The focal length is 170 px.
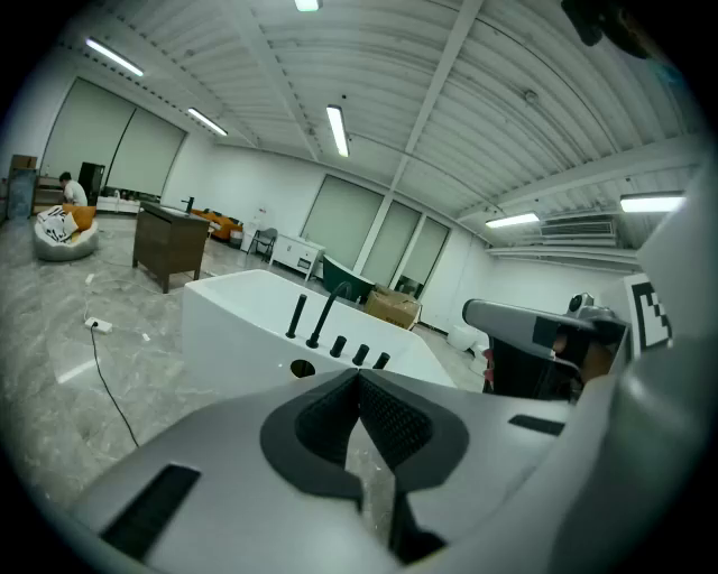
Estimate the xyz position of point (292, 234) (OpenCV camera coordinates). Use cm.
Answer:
(-175.8, -138.7, 417.0)

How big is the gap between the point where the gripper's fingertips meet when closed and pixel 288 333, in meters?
0.667

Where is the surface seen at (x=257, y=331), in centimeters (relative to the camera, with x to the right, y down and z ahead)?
(-44.3, 19.0, 66.2)

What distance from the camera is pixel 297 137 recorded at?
2.988 metres

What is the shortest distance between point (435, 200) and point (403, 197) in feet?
2.659

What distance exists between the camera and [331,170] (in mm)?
3863

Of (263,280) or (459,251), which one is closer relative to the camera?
(263,280)

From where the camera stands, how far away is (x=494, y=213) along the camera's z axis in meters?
2.820

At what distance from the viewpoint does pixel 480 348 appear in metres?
2.790

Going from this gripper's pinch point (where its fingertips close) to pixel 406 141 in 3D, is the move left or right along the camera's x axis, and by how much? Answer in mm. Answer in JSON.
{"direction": "right", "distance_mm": 747}

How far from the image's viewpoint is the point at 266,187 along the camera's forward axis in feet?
12.783

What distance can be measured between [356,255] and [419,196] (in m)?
2.125

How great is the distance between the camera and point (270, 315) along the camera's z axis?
130.9 cm

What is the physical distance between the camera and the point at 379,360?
692 millimetres

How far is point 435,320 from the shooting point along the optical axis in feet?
14.322

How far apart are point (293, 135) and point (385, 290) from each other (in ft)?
13.523

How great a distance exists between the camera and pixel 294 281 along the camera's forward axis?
342.0cm

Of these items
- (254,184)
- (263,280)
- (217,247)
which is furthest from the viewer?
(254,184)

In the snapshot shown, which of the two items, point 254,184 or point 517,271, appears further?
point 254,184

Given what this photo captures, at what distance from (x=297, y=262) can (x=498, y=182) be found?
13.656ft

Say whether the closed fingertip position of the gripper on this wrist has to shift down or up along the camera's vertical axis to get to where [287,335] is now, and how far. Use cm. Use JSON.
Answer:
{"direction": "down", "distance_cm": 15.5}

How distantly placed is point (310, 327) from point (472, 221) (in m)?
4.499

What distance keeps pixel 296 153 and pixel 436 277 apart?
16.015 ft

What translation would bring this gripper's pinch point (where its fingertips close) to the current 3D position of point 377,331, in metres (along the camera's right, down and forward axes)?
(0.145, 0.318, 1.294)

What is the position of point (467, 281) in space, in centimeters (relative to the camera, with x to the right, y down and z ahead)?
(294.7, -15.5, 418.5)

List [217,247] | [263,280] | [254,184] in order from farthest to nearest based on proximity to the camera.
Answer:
[254,184]
[217,247]
[263,280]

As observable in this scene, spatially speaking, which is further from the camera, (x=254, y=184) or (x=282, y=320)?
(x=254, y=184)
